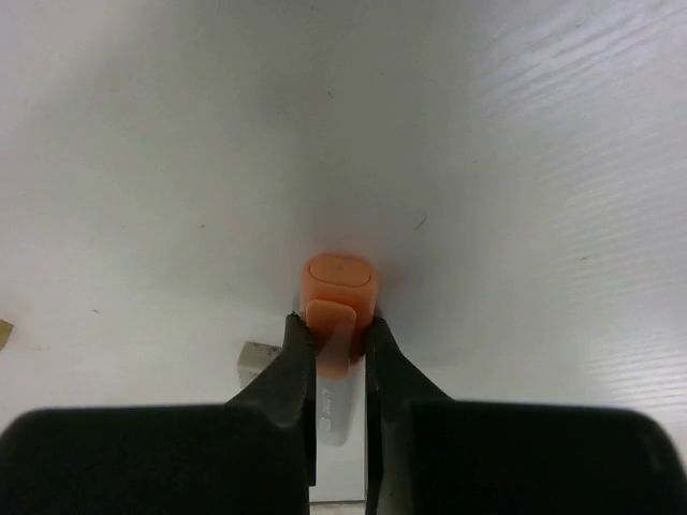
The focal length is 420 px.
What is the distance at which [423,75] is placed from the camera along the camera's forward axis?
0.085 m

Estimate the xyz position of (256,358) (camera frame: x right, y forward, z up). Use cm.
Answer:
(-3.8, 16.8, -3.8)

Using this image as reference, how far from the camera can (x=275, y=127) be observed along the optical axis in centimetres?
9.8

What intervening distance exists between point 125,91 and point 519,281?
4.50 inches

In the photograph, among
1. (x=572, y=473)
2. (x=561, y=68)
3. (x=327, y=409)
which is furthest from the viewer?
(x=327, y=409)

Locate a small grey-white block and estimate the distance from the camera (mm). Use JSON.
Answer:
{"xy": [254, 358], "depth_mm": 168}

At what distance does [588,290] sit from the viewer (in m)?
0.122

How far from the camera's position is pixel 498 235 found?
11.2cm

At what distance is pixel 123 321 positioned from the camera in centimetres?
17.1

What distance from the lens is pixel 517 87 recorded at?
0.084 m

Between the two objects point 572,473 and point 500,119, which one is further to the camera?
point 500,119

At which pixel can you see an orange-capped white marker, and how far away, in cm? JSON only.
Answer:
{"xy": [338, 284], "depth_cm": 11.8}

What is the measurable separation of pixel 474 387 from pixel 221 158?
0.130 meters

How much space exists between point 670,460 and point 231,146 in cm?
10.0

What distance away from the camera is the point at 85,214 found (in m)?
0.129

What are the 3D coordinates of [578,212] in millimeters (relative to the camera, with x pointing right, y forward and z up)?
(56, 104, 12)

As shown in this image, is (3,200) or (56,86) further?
(3,200)

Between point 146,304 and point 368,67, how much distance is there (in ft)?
0.404

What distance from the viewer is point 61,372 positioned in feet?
0.712
